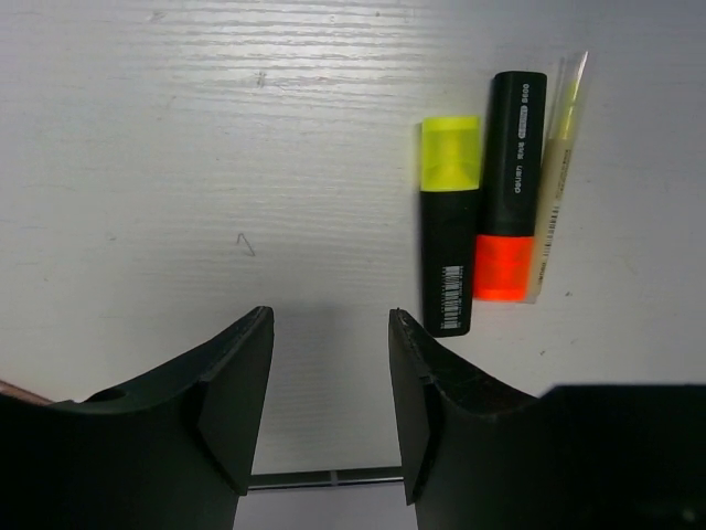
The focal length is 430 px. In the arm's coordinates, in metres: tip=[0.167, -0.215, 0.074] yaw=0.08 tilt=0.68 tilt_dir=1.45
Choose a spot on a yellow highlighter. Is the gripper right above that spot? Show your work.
Yellow highlighter: pixel (449, 138)
Where the gripper would land: (314, 274)
Gap right in the image ≈ 0.059 m
Gap up in the image ≈ 0.063 m
Image right, in the arm's axes = (cos(yaw), sin(yaw)) = (cos(0.08), sin(0.08)) = (0.997, 0.080)
Image up, in the arm's axes = (-sin(yaw), cos(yaw)) = (-0.080, 0.997)
Move = gap right · image right + gap up · image up = 0.059 · (0.997, 0.080) + 0.063 · (-0.080, 0.997) = (0.054, 0.068) m
Target = tip + move = (0.167, -0.215) + (0.054, 0.068) = (0.221, -0.147) m
Length of the move = √(0.054² + 0.068²) = 0.087 m
Lined up (within 0.02 m)? 0.087 ≥ 0.02, so no
